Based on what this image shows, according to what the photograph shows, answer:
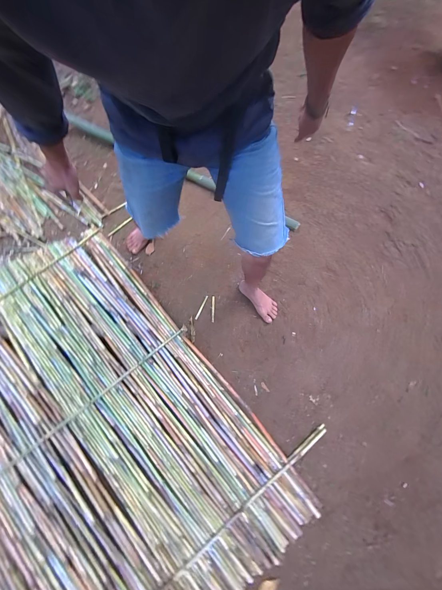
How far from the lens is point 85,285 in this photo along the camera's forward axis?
1120 millimetres

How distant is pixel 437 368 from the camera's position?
105.5 centimetres

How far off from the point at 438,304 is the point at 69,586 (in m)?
1.885

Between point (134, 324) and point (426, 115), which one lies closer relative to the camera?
point (134, 324)

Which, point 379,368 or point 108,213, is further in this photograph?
point 108,213

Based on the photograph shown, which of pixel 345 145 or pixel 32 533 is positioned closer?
pixel 32 533

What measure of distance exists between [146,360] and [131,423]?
0.856ft

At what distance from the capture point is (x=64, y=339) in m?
1.073

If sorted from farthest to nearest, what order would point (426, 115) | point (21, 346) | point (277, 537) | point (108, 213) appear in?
1. point (426, 115)
2. point (108, 213)
3. point (21, 346)
4. point (277, 537)

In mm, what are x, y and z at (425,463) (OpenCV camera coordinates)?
(822, 674, 964)

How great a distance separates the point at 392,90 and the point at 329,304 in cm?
155.5

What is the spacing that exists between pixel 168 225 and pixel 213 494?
1018mm

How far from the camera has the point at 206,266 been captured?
1.244 metres

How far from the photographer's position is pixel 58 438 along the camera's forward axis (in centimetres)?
98.8

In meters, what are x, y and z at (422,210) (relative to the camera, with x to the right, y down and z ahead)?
(1.052, -0.441, 1.253)

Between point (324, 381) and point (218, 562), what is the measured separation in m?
0.776

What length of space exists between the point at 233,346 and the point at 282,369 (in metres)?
0.244

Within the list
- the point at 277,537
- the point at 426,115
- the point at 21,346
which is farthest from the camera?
the point at 426,115

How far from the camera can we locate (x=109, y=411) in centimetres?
100.9

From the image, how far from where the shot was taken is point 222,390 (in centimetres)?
101.5

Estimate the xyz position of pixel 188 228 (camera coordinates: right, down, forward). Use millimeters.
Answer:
(-178, -362, 1313)

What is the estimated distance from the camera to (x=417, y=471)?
957mm

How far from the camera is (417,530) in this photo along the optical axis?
2.896 feet
